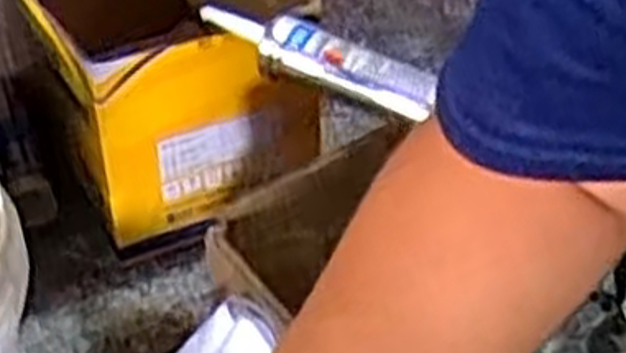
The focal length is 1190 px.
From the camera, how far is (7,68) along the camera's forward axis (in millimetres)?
1445

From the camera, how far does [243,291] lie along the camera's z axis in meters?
0.870

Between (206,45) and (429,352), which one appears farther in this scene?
(206,45)

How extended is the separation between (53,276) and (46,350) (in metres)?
0.093

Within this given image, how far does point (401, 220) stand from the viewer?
1.575 feet

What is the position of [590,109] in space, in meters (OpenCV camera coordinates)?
(0.090, -0.022, 0.393)

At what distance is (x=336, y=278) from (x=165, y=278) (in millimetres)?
672

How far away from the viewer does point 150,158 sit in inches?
41.59

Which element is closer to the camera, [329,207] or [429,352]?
[429,352]

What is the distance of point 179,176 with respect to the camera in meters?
1.087

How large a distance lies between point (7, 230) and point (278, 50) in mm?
320

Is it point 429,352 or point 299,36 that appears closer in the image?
point 429,352

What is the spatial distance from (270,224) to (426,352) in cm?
47.8

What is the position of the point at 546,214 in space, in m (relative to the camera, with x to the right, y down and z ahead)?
(0.091, 0.015, 0.477)

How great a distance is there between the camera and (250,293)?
0.864 m

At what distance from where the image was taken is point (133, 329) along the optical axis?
1.077m

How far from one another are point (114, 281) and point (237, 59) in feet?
0.833

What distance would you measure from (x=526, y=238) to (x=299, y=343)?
9.8 centimetres

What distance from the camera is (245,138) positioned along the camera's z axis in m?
1.103

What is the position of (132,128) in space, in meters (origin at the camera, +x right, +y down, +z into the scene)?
(-0.158, -0.041, 1.030)

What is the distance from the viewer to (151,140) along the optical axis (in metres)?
1.047
